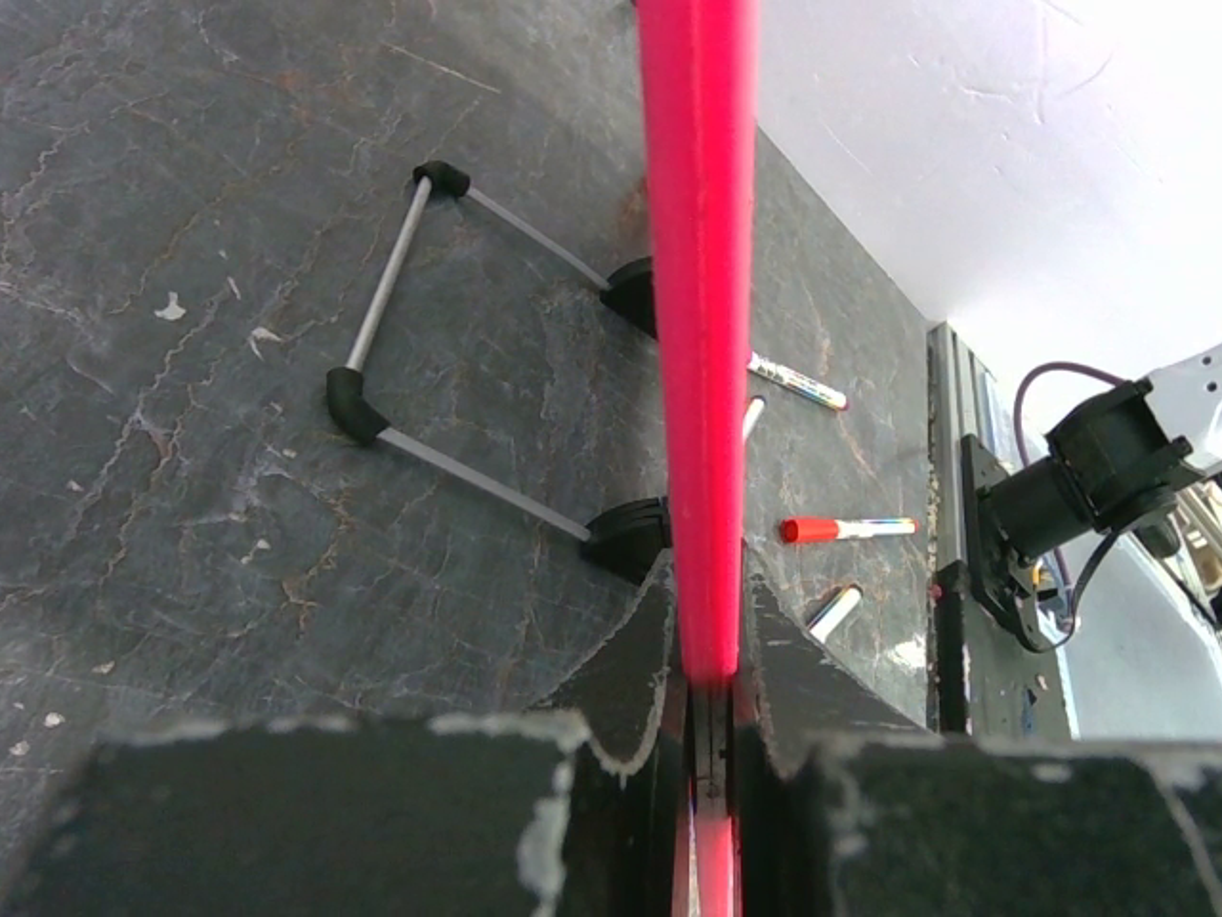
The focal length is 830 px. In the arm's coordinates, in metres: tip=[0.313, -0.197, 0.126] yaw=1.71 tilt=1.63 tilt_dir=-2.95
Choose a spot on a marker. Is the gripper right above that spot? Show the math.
Marker: at (833, 396)
Going straight down, the gripper lands at: (406, 780)
Error right in the image: about 0.208 m
Error up in the image: about 0.311 m
Image right, in the arm's axes = (cos(yaw), sin(yaw)) = (cos(1.71), sin(1.71)) = (-0.139, 0.990)
Image up, in the arm's axes = (-sin(yaw), cos(yaw)) = (-0.990, -0.139)
Move = error right * image right + error up * image up = 0.208 * (-0.139, 0.990) + 0.311 * (-0.990, -0.139) = (-0.337, 0.163) m
Goal = tip + move = (0.313, -0.197) + (-0.337, 0.163) = (-0.024, -0.034) m
Distance to move = sqrt((-0.337)^2 + 0.163^2) = 0.374 m
Lined up (within 0.02 m)? 0.374 >= 0.02, so no
